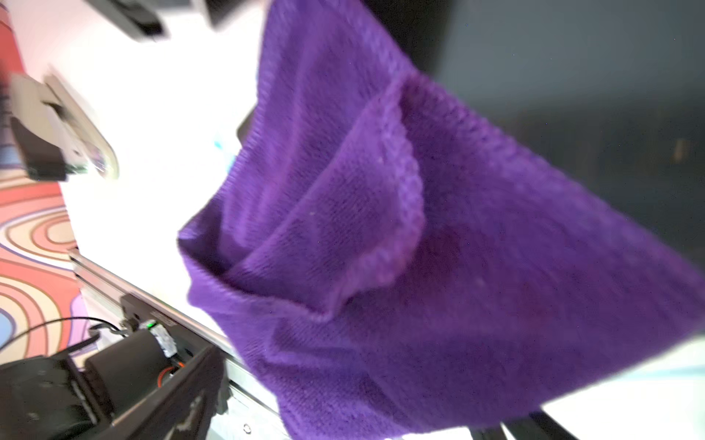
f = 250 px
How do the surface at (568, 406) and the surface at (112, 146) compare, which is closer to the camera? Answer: surface at (568, 406)
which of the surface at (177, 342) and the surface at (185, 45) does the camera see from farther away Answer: surface at (177, 342)
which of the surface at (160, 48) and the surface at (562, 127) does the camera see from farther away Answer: surface at (160, 48)
